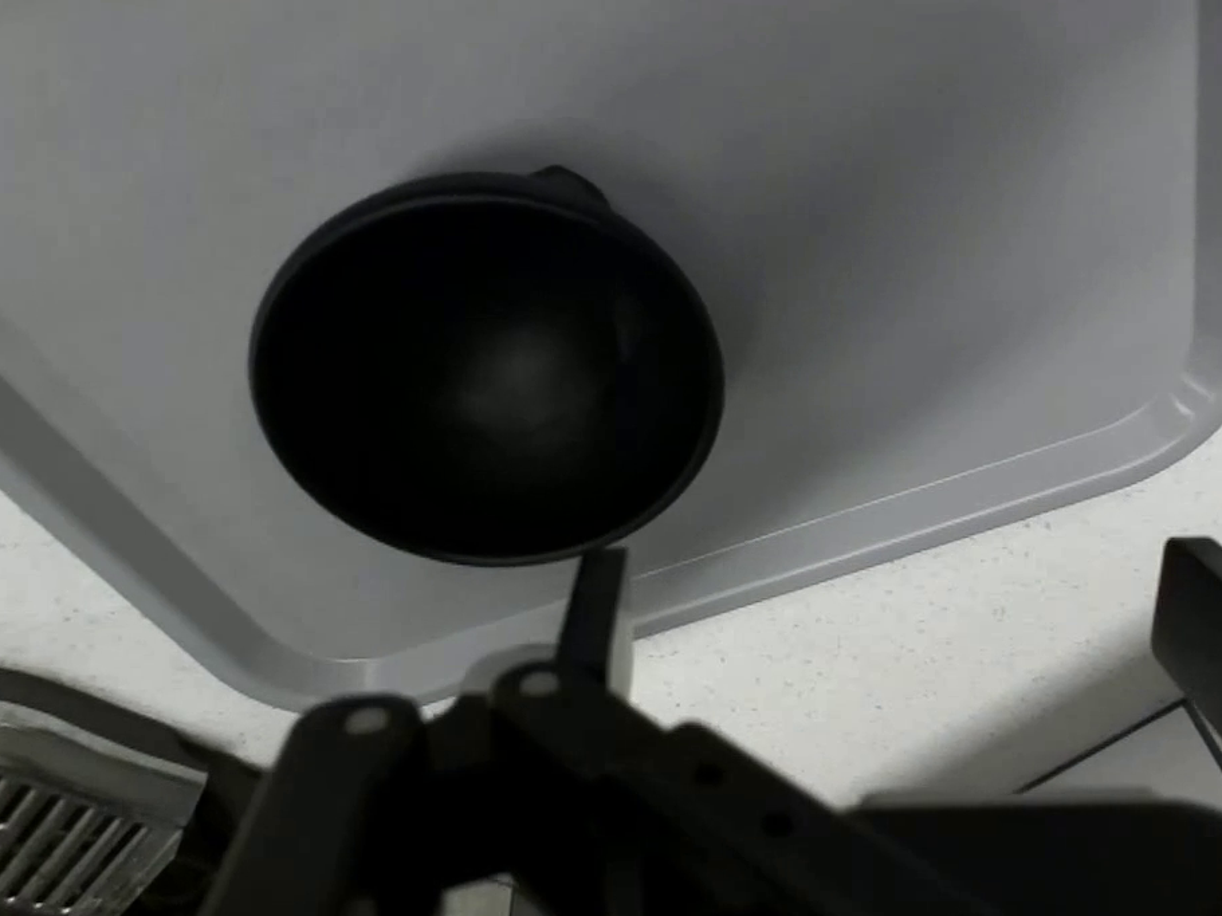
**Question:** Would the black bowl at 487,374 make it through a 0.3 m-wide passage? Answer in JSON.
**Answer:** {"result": true}

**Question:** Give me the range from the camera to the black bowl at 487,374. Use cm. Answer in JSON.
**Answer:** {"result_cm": 27.9}

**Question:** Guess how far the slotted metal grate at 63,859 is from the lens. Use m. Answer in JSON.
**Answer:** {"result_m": 0.411}

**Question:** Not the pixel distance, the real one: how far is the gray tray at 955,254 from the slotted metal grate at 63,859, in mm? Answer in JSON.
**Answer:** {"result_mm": 432}

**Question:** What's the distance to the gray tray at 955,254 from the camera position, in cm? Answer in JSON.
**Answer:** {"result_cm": 32.1}

